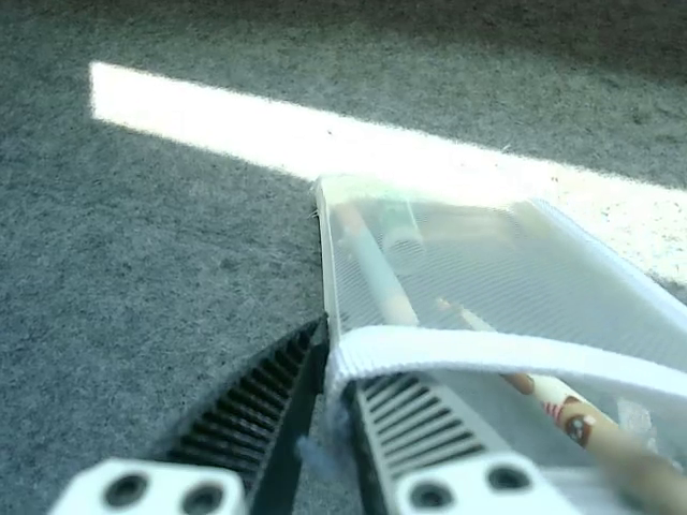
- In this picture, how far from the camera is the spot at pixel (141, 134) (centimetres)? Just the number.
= 31.7
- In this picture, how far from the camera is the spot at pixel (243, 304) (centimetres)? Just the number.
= 27.0
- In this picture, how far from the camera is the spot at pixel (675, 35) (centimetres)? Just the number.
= 35.0
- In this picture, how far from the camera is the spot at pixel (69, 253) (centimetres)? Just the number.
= 28.3
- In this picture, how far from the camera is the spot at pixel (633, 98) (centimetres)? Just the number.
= 32.7
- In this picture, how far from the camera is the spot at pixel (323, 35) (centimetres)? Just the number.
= 35.1
